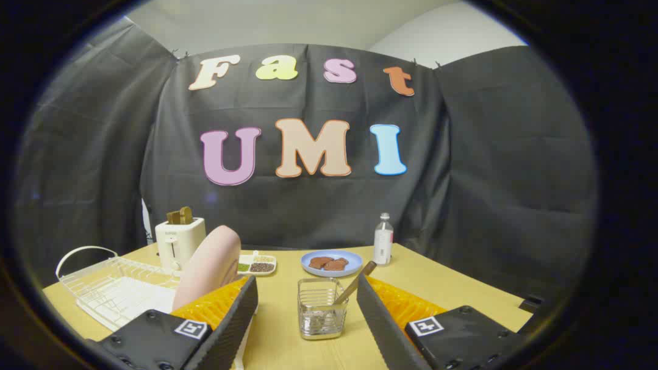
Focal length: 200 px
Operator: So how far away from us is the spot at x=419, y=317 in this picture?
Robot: 2.7 in
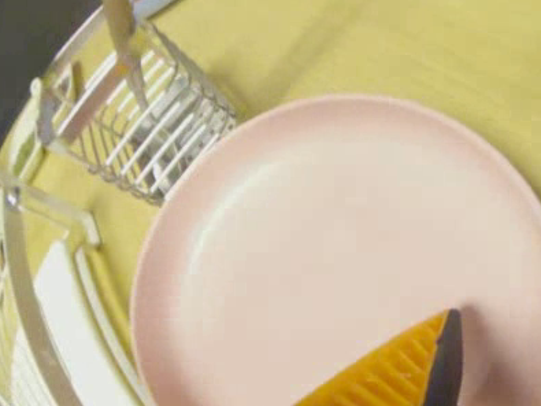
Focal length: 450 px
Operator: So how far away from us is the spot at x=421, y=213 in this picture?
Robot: 6.9 in
